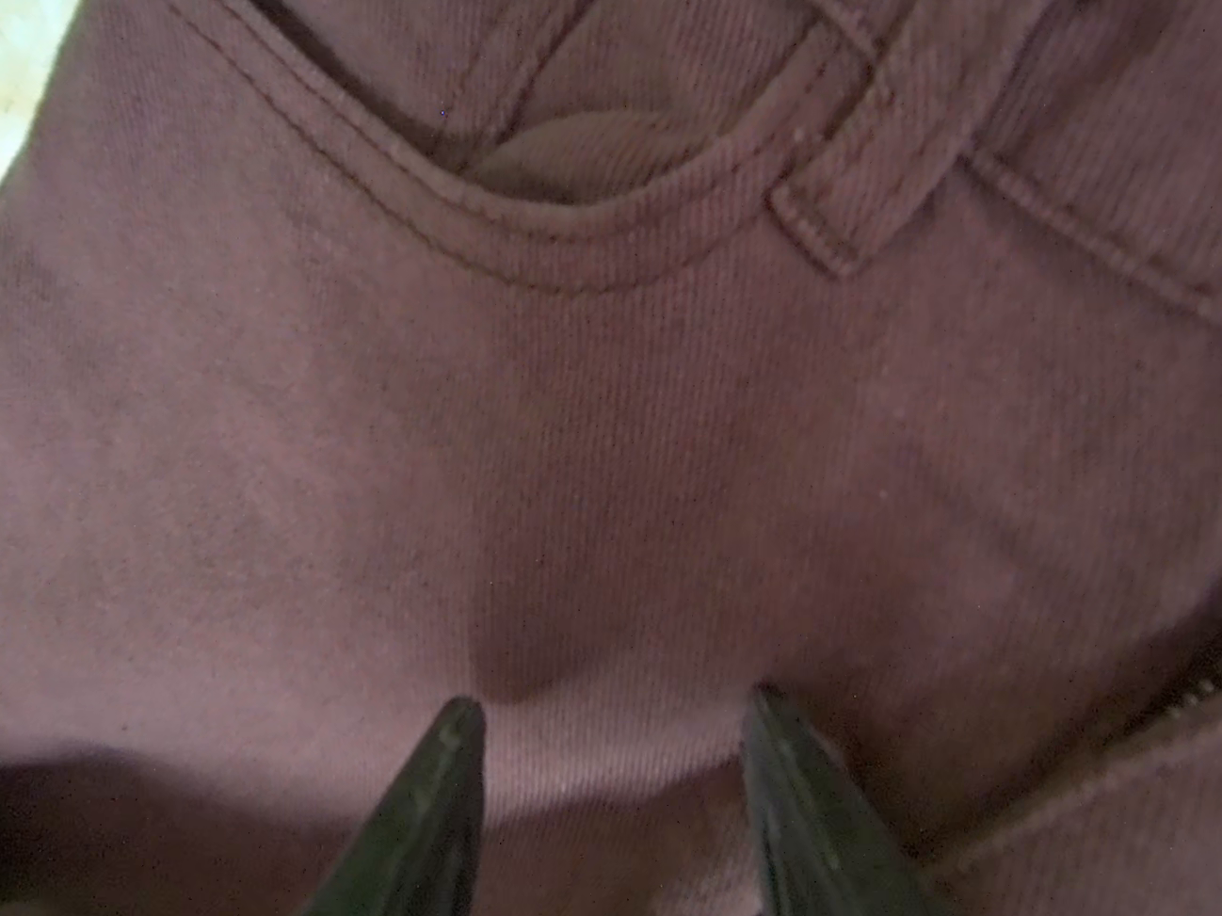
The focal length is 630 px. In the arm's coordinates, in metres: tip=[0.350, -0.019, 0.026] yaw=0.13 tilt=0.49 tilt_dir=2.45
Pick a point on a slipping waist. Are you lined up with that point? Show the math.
Slipping waist: pixel (1117, 156)
Going straight down, the gripper lands at: (624, 721)
Gap right in the picture ≈ 0.060 m
Gap up in the picture ≈ 0.079 m
Picture right, in the arm's axes = (cos(yaw), sin(yaw)) = (cos(0.13), sin(0.13)) = (0.992, 0.130)
Picture up, in the arm's axes = (-sin(yaw), cos(yaw)) = (-0.130, 0.992)
Move = gap right × picture right + gap up × picture up = 0.060 × (0.992, 0.130) + 0.079 × (-0.130, 0.992) = (0.049, 0.086) m
New position = tip + move = (0.350, -0.019) + (0.049, 0.086) = (0.399, 0.067) m
Distance to move = √(0.049² + 0.086²) = 0.099 m
Lined up (within 0.02 m)? 0.099 ≥ 0.02, so no
